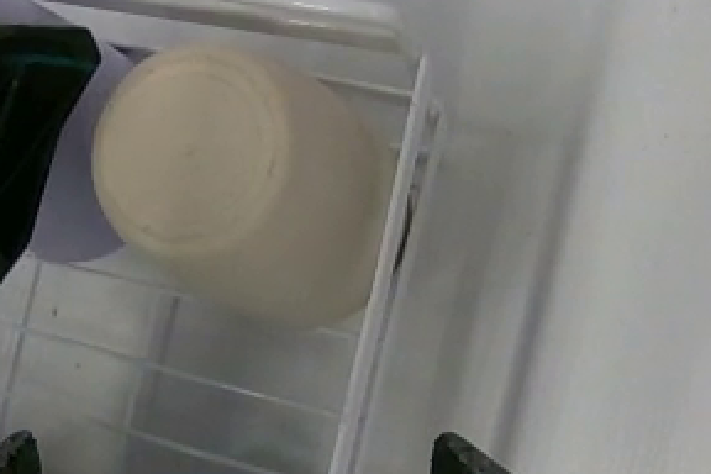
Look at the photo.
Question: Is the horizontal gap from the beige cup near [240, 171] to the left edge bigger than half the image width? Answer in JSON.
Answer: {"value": "no"}

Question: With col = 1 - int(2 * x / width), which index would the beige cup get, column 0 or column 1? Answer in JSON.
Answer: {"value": "column 1"}

